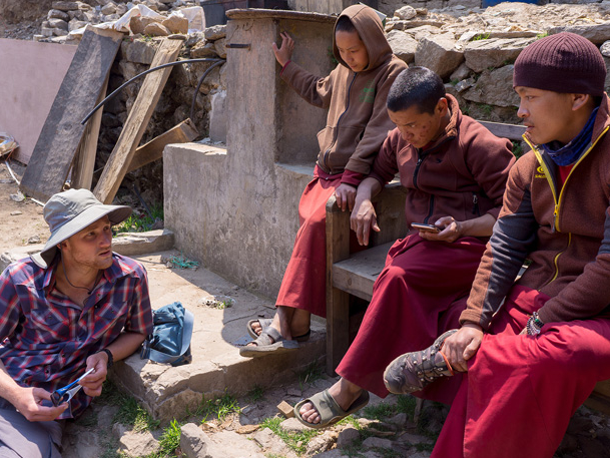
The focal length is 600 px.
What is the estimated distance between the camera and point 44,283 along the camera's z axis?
105 inches

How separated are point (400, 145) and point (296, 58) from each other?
129 cm

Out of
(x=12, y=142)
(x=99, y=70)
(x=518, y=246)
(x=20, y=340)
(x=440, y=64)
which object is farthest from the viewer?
(x=12, y=142)

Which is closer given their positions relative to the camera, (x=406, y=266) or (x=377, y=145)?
(x=406, y=266)

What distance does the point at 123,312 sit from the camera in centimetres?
288

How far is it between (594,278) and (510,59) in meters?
1.99

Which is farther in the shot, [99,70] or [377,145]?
[99,70]

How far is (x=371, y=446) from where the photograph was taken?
266 centimetres

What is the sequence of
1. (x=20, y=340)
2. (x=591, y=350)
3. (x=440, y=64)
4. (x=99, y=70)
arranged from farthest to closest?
(x=99, y=70) → (x=440, y=64) → (x=20, y=340) → (x=591, y=350)

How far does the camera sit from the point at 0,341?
8.66 feet

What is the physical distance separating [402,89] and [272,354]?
152 cm

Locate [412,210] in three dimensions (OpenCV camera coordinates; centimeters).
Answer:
(51, -9, 282)

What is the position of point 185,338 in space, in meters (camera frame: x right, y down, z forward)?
(-0.64, 0.59, 3.19)

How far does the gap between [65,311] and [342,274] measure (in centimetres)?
132

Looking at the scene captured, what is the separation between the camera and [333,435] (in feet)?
9.15

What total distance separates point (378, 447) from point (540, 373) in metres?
1.06

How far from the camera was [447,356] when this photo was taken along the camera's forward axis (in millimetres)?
2098

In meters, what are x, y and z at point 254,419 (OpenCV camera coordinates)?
(-0.25, 0.97, 3.02)

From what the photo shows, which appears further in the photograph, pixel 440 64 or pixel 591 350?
pixel 440 64

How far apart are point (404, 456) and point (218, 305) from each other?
1.85 m

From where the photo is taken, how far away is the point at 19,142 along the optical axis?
9.06m

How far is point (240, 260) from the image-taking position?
4401mm

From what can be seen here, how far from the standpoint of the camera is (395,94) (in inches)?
102
